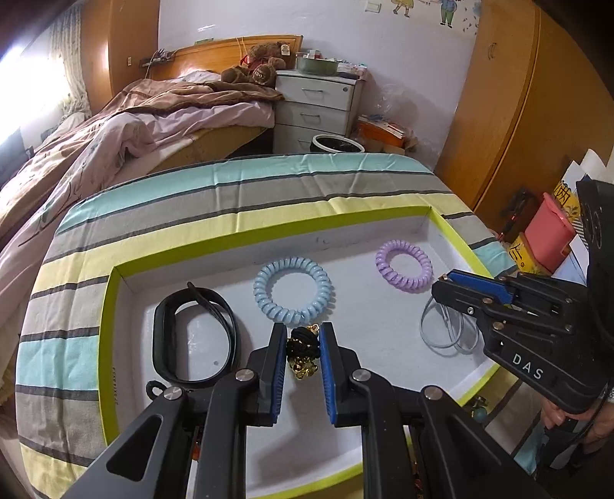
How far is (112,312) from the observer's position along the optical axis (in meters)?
0.112

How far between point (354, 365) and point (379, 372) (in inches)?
2.43

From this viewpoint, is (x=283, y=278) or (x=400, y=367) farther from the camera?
(x=283, y=278)

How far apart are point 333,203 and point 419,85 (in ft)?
4.784

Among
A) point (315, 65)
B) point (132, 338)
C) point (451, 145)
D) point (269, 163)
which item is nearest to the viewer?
point (132, 338)

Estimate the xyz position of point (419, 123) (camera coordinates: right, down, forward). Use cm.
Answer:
(74.1, -93.8, 117.2)

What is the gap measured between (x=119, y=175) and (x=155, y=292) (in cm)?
58.1

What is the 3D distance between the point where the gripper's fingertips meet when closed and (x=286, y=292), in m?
0.038

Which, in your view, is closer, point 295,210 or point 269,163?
point 295,210

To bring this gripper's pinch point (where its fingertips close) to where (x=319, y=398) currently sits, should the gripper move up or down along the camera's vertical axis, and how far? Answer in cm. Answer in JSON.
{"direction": "down", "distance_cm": 3.9}

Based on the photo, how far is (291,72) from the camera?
2.802 ft

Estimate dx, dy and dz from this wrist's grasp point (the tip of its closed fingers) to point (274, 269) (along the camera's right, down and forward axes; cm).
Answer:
(-2.1, -3.4, 3.6)

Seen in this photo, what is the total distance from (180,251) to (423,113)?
1607 mm

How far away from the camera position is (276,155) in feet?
0.949

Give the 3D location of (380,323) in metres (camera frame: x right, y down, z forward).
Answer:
(0.053, 0.037, 0.154)

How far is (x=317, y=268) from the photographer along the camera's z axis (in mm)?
169

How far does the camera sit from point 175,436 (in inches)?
1.76

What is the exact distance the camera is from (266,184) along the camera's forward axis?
0.821 ft

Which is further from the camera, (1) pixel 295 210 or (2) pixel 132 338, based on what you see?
(1) pixel 295 210

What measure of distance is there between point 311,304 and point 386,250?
83 mm

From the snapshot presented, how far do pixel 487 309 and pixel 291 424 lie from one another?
0.426 feet

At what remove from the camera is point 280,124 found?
1.069 m

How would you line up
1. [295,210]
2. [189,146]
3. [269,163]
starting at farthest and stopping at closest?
[189,146] → [269,163] → [295,210]

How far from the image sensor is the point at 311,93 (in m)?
0.897

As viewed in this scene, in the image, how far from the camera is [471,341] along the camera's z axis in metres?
0.147

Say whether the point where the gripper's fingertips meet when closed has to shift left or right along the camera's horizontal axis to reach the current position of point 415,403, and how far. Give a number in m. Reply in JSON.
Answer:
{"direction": "right", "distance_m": 0.037}

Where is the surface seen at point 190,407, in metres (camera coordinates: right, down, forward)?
(-0.037, 0.045, 0.061)
